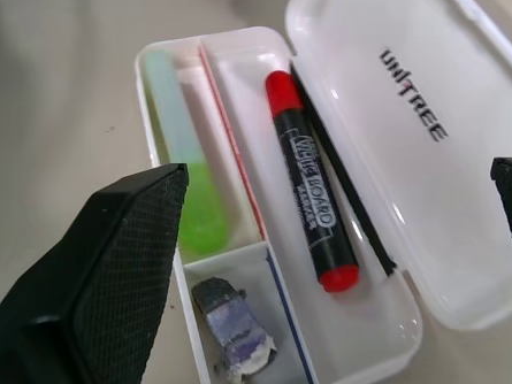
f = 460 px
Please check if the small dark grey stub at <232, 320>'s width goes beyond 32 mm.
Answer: Nope.
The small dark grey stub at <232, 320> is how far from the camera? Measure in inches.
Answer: About 6.8 in.
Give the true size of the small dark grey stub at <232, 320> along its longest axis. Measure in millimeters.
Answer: About 39 mm.
